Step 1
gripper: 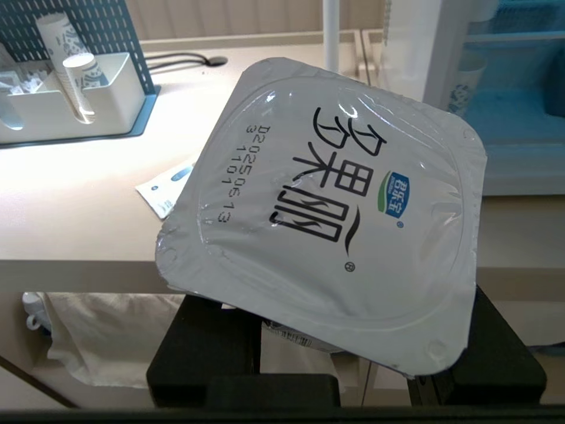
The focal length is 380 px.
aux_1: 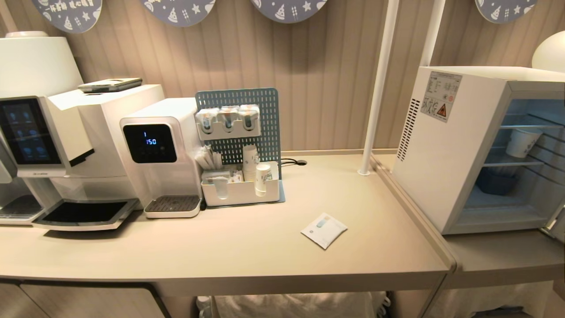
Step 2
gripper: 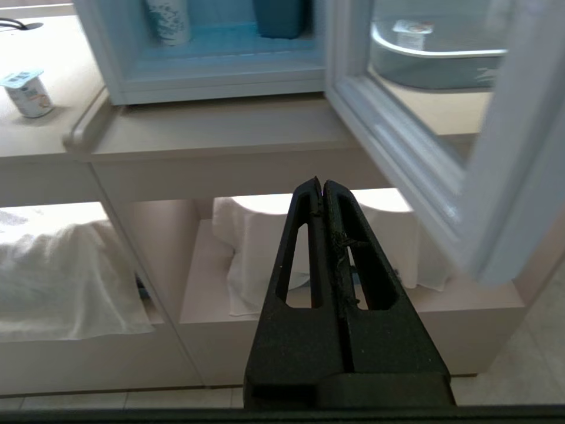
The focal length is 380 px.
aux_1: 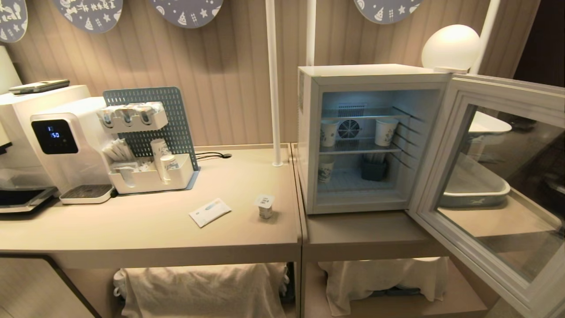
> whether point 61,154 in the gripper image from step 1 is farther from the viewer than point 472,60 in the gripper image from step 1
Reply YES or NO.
YES.
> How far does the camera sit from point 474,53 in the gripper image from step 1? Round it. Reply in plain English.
Point 474,53 in the gripper image from step 1 has a depth from the camera of 55cm.
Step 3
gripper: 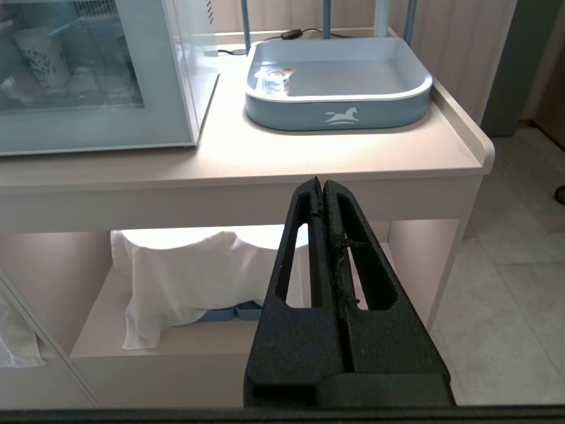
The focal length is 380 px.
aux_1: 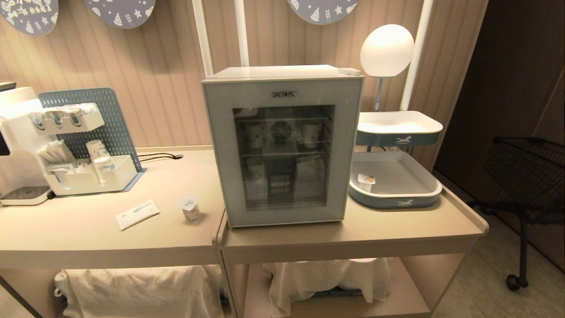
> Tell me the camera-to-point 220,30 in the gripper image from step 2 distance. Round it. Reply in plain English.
The camera sees point 220,30 in the gripper image from step 2 at a depth of 72cm.
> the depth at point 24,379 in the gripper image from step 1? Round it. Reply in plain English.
Looking through the camera, point 24,379 in the gripper image from step 1 is about 94cm away.
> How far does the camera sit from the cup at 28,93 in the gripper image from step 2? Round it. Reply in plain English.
The z-distance from the camera to the cup at 28,93 in the gripper image from step 2 is 61cm.
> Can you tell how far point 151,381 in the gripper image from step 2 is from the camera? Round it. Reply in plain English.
The distance between the lens and point 151,381 in the gripper image from step 2 is 114cm.
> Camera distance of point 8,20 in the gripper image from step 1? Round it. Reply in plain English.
Point 8,20 in the gripper image from step 1 is at a depth of 73cm.
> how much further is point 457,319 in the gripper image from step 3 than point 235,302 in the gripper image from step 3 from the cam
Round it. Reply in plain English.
The depth gap between point 235,302 in the gripper image from step 3 and the farther point 457,319 in the gripper image from step 3 is 49cm.
